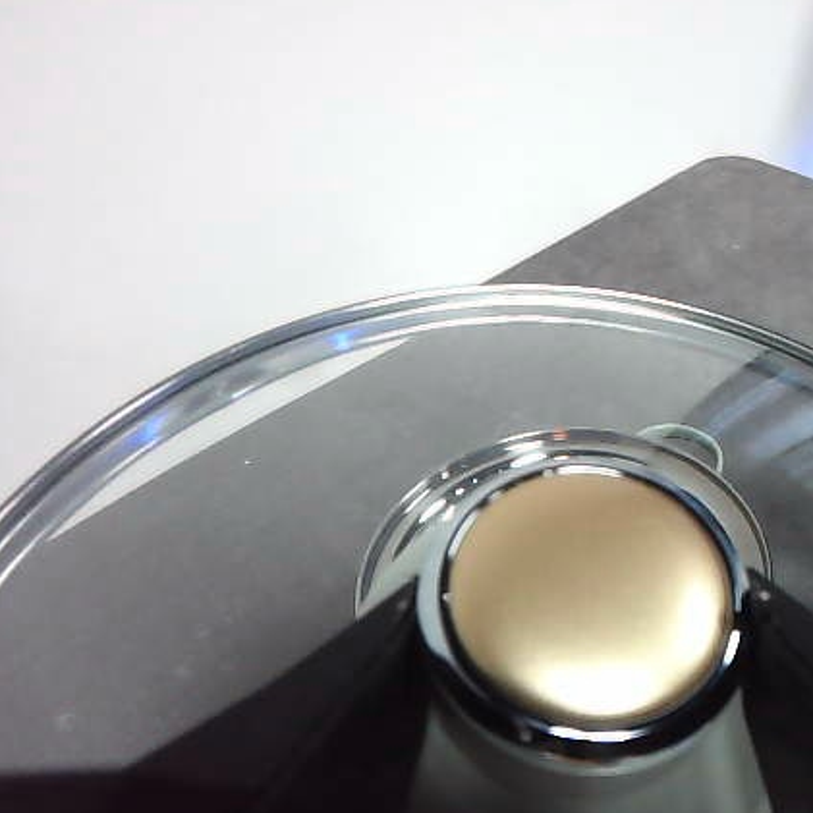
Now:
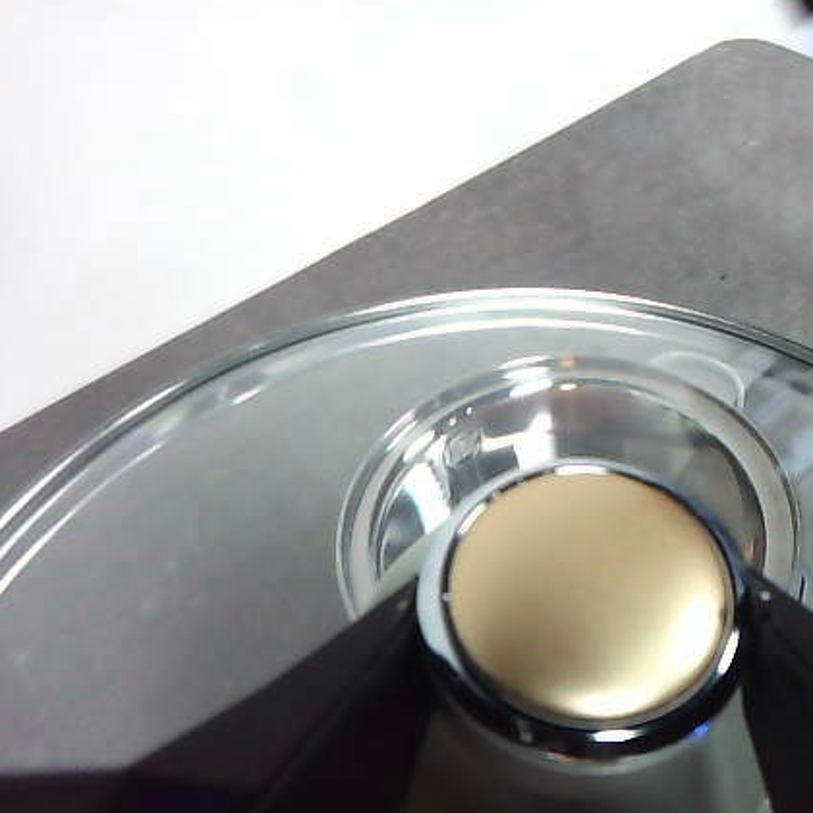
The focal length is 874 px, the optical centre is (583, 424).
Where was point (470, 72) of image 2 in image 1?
[477, 191]
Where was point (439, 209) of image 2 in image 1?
hidden
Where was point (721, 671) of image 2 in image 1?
moved
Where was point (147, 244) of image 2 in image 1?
[187, 348]
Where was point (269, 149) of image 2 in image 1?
[297, 263]
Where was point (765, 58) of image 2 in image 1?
[746, 172]
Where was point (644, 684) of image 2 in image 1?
moved
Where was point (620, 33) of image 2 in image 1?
[613, 154]
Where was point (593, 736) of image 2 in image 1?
moved
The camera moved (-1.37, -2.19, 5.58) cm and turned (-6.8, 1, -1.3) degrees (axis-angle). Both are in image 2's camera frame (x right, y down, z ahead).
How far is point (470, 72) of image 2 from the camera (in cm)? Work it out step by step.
In image 1: (477, 191)
Lens distortion: small
With the camera's turn undone = (477, 191) rotated by (6.8, -1, 1.3) degrees = (464, 72)
Shift in x = 464 − 470 = -6 px, too small to triangulate
Depth ≈ 83.1 cm
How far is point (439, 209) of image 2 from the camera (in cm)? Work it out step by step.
In image 1: hidden, so can't triangulate
Depth ≈ 86.5 cm
